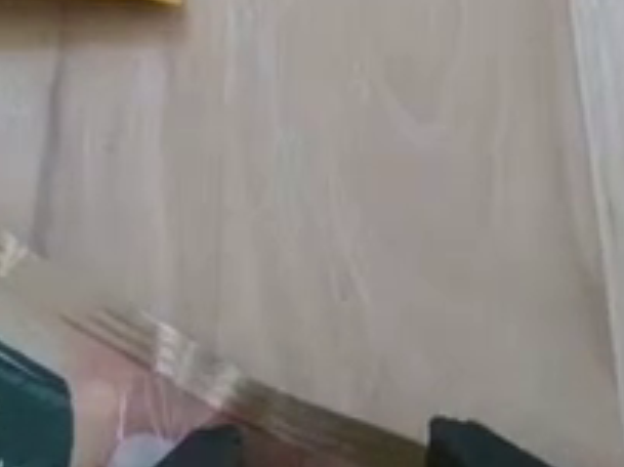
- real distance the surface at x=330, y=62 to the surface at x=90, y=434: 6 centimeters
- camera range to the surface at x=508, y=459: 9 centimeters
- measured depth of the surface at x=90, y=434: 11 centimeters
- the surface at x=459, y=333 z-depth: 12 centimeters
- the surface at x=225, y=130 z-depth: 13 centimeters
